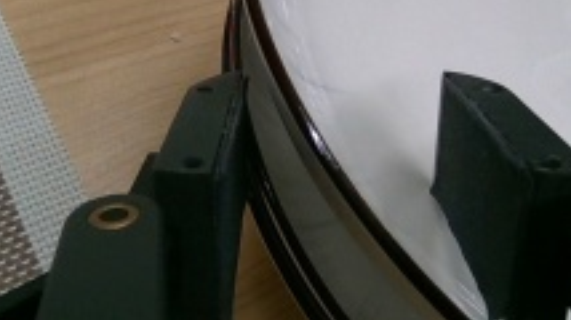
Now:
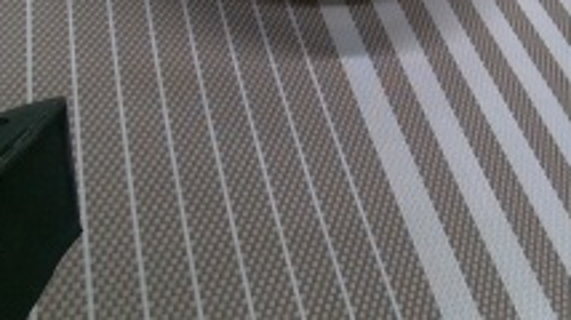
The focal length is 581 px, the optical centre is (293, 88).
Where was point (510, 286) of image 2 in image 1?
out of view
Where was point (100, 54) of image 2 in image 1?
out of view
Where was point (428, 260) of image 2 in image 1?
out of view
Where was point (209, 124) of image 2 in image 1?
out of view
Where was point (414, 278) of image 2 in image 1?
out of view
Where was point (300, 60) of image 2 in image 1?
out of view
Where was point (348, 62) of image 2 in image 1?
out of view
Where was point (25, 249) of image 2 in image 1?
on the gripper
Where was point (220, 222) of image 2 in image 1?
out of view
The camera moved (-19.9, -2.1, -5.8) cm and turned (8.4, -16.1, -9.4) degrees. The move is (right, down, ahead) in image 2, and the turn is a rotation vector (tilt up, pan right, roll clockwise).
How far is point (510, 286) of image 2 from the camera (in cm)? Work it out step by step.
In image 1: out of view, so can't triangulate
Depth by eye ≈ 16.5 cm
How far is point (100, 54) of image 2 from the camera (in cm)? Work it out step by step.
In image 1: out of view, so can't triangulate
Depth by eye ≈ 18.4 cm
